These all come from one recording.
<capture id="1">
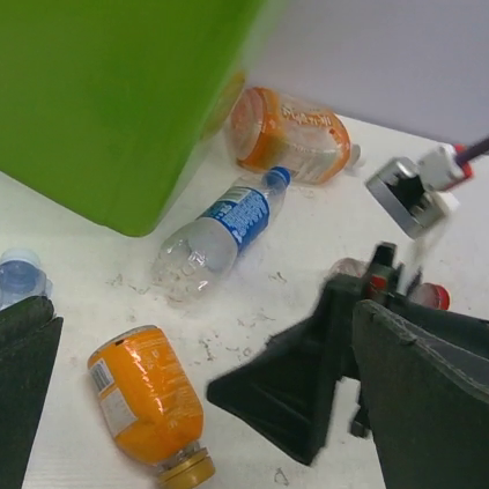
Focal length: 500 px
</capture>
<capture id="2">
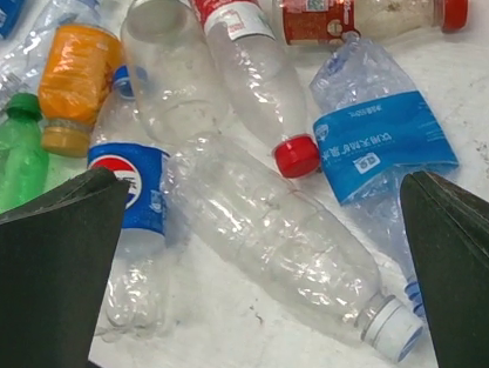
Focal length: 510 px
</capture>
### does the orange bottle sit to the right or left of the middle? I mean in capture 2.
left

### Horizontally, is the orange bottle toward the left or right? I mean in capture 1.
left

